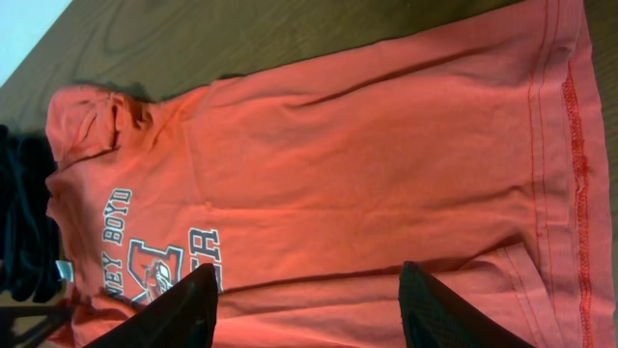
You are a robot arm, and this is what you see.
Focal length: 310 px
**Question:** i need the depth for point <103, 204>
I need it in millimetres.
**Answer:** 452mm

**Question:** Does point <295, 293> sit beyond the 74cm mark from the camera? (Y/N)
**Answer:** N

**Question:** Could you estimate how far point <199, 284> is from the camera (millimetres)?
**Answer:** 80mm

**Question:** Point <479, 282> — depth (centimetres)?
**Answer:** 23.8cm

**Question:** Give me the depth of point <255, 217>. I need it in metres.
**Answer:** 0.335m

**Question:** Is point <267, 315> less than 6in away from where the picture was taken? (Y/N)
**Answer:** N

